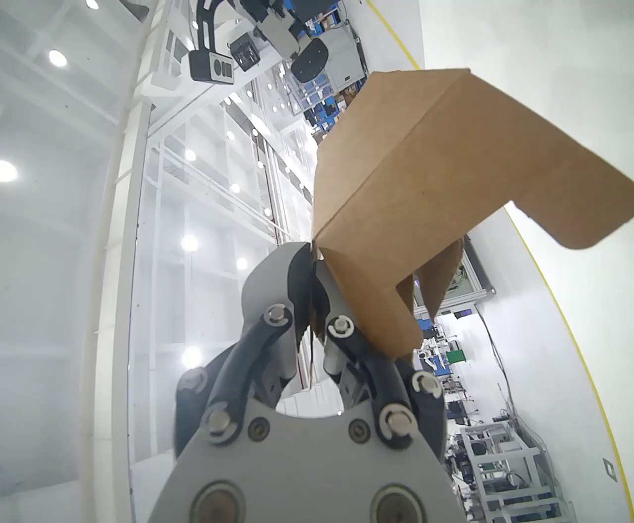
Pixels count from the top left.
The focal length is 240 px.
Prompt: how about the carton at (445, 163), is it farther than 0.1 feet from the camera
Response: Yes.

Prompt: For this image, determine the depth of the spot at (209, 186). Roughly is fine.
Response: Approx. 25 feet.

Prompt: Now determine: the spot at (463, 353) or the spot at (443, 44), which is farther from the camera?
Response: The spot at (463, 353).

Prompt: If I'm looking through this camera, how far away is the spot at (447, 365)? Roughly is fine.
Response: Approx. 22 feet.

Prompt: Guess how far the spot at (489, 442) is from the lens. Roughly is fine.
Response: Approx. 11 feet.

